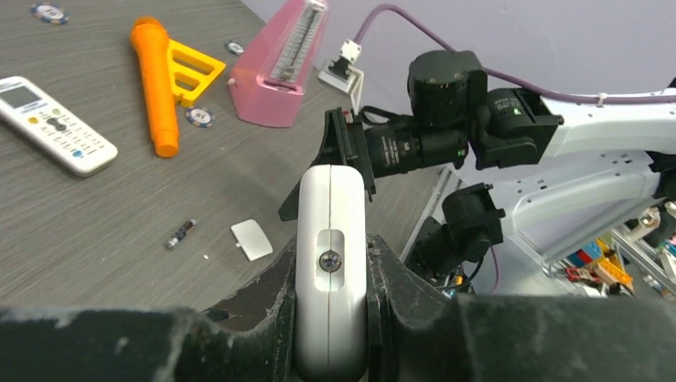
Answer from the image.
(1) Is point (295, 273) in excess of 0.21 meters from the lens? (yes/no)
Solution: No.
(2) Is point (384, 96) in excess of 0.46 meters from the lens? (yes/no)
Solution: Yes.
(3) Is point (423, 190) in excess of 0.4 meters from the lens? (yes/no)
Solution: Yes.
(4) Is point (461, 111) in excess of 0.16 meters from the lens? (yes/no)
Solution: Yes.
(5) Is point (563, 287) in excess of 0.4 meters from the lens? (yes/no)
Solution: Yes.
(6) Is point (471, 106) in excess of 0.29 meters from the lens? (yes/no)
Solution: Yes.
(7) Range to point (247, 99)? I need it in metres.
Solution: 0.590
